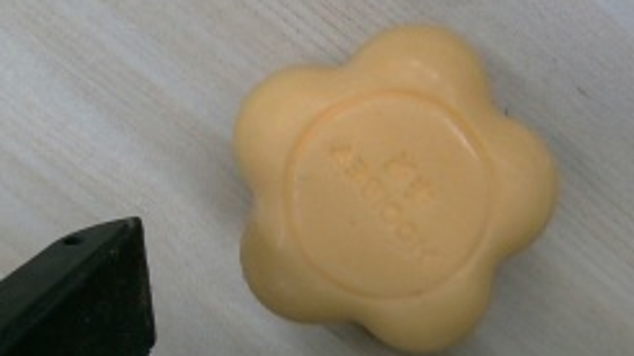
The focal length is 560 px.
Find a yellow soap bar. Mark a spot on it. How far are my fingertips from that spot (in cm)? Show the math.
Where the fingertips would meet: at (416, 244), depth ~ 11.2 cm
Yellow soap bar: at (405, 181), depth ~ 10.3 cm
Ahead = object depth - fingertip depth = 10.3 - 11.2 = -0.9 cm
Right of the fingertips ~ -0.3 cm
Down from the fingertips ~ -1.2 cm
Straight-line distance = sqrt(ahead**2 + right**2 + down**2) = sqrt((-0.9)**2 + (-0.3)**2 + (-1.2)**2) = 1.5 cm
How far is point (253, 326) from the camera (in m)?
0.14
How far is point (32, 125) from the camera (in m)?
0.14
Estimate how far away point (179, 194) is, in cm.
13.8
